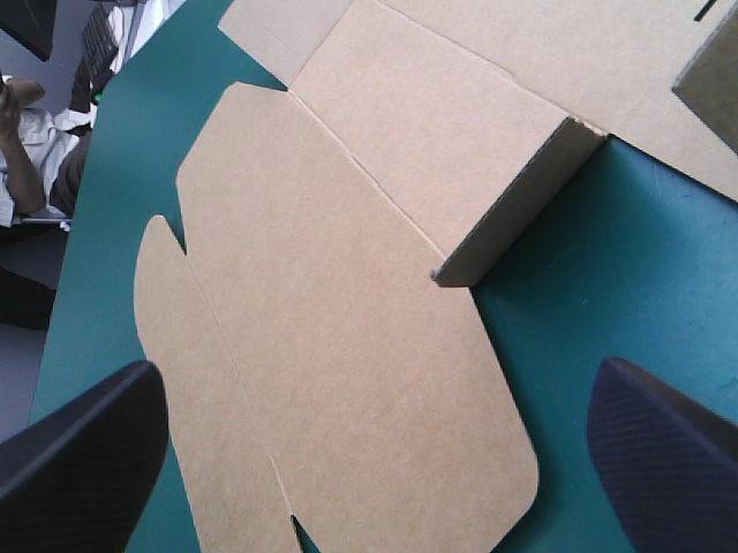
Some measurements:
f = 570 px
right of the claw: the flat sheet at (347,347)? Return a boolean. False
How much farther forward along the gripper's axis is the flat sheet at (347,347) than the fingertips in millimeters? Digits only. 207
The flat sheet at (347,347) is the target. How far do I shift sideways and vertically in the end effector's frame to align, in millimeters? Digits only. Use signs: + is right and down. -15, 109
